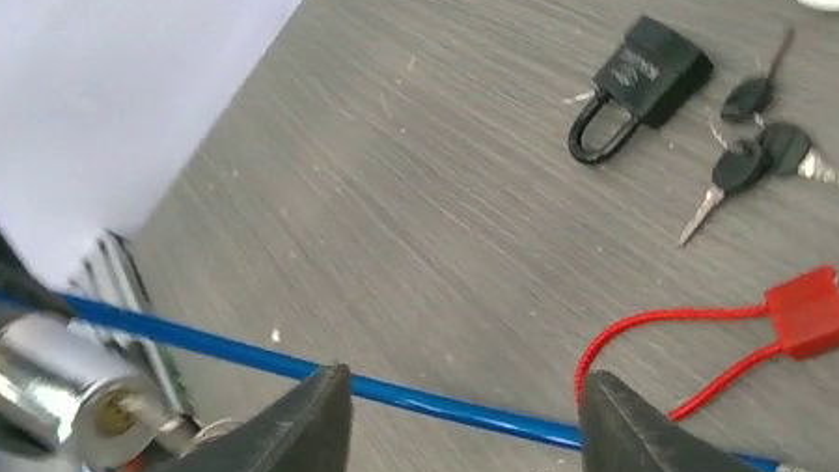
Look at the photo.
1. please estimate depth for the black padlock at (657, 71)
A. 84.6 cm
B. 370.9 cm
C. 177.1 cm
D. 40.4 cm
D. 40.4 cm
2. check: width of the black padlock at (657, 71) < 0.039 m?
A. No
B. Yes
A. No
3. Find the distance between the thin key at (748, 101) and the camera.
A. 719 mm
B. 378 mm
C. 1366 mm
B. 378 mm
